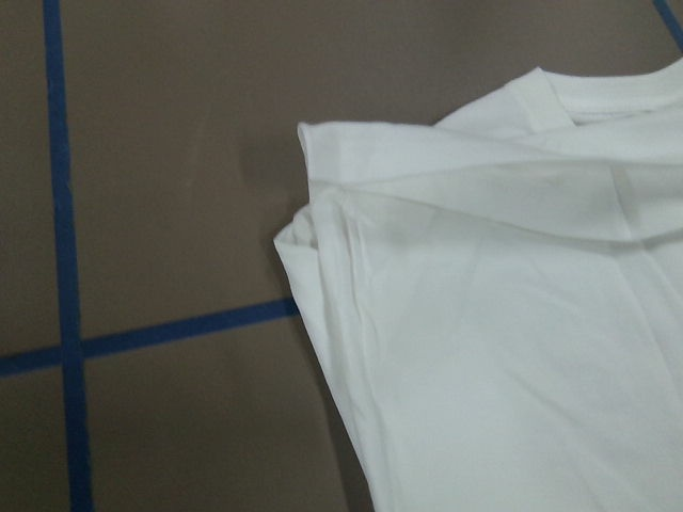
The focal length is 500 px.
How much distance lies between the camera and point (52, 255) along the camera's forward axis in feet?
0.785

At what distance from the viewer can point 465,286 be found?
0.849ft

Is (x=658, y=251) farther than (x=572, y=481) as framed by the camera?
Yes

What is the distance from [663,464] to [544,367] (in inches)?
2.93

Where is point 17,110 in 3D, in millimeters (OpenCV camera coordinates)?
(-172, -79, 262)

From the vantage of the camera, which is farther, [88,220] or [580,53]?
[580,53]

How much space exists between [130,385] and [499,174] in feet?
0.706

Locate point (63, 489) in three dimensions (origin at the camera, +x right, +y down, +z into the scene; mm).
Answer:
(-119, 99, 211)

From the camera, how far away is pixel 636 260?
0.897ft

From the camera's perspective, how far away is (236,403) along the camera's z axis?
0.229 meters

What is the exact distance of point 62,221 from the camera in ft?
0.805

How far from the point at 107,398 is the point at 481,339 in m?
0.181

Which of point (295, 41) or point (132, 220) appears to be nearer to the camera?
point (132, 220)

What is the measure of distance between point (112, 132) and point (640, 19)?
0.340 meters

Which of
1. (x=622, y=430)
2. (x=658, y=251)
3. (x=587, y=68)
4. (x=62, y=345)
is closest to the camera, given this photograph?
(x=62, y=345)

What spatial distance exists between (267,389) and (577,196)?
0.197m

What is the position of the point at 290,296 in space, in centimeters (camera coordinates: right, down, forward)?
(-2.6, 1.8, 24.7)

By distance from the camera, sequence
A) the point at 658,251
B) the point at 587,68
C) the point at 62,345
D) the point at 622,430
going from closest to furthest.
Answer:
1. the point at 62,345
2. the point at 622,430
3. the point at 658,251
4. the point at 587,68

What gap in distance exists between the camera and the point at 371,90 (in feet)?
0.947

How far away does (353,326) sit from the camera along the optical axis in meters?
0.242

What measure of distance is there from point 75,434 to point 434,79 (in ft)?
0.868

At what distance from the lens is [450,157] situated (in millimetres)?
270

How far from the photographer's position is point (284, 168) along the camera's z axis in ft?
0.875
